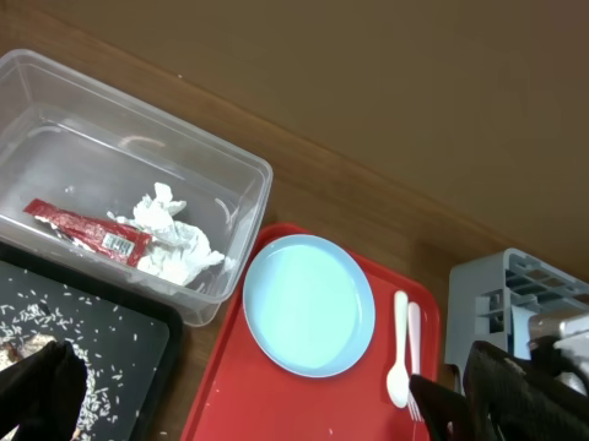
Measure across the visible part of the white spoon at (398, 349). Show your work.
Real span ≈ 15.3 cm
Endpoints: (398, 292), (398, 407)
Span in pixels = 407 - 292 = 115 px
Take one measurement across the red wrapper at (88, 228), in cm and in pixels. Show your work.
Real span ≈ 13.5 cm
Endpoints: (31, 203), (143, 252)
Span in pixels = √((143 - 31)² + (252 - 203)²) = 122 px
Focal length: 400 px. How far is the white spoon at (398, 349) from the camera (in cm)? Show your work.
Distance = focal length · real span / span in pixels = 400 · 15.3 / 115 = 53.2 cm
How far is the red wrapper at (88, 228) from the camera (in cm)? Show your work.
Distance = focal length · real span / span in pixels = 400 · 13.5 / 122 = 44.3 cm
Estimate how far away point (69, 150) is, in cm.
50.3
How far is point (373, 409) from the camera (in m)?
0.50
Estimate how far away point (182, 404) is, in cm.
43.2
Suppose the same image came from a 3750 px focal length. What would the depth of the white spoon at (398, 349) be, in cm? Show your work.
Distance = focal length · real span / span in pixels = 3750 · 15.3 / 115 = 498.9 cm
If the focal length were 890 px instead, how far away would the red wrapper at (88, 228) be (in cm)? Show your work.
Distance = focal length · real span / span in pixels = 890 · 13.5 / 122 = 98.5 cm
